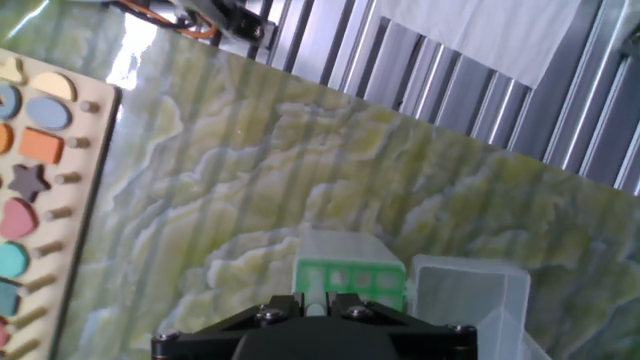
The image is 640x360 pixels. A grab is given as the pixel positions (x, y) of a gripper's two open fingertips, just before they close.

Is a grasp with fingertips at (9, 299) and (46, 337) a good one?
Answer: Yes

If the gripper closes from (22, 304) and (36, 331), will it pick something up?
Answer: Yes

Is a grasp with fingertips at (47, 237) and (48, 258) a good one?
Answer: Yes

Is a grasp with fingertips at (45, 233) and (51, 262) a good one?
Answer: Yes

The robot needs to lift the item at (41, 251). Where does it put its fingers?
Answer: [[47, 232], [48, 263]]

